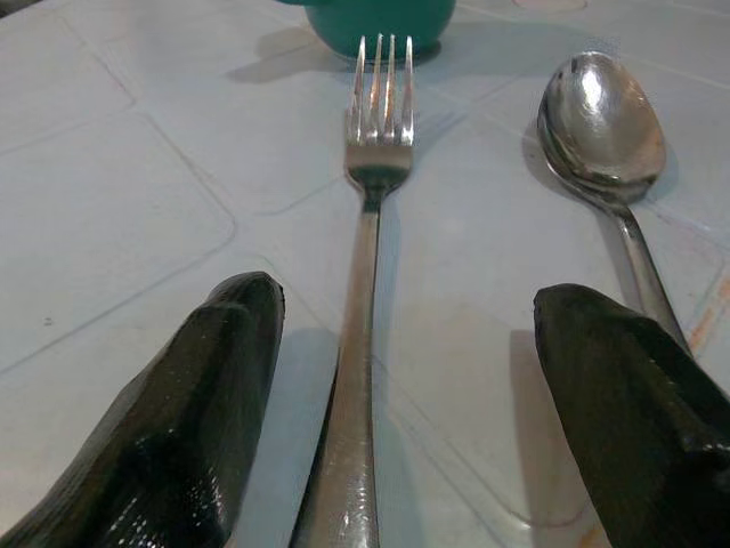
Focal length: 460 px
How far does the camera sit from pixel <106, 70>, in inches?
Looks like 9.6 inches.
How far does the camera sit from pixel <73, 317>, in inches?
Looks like 4.8 inches.
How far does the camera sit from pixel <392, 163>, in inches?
Looks like 6.3 inches.
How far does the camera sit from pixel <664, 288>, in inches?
Looks like 4.8 inches.
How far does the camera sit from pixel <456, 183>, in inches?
Looks like 6.3 inches.
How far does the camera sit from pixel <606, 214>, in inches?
Looks like 5.7 inches.
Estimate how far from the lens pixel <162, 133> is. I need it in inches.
Somewhere near 7.5 inches.
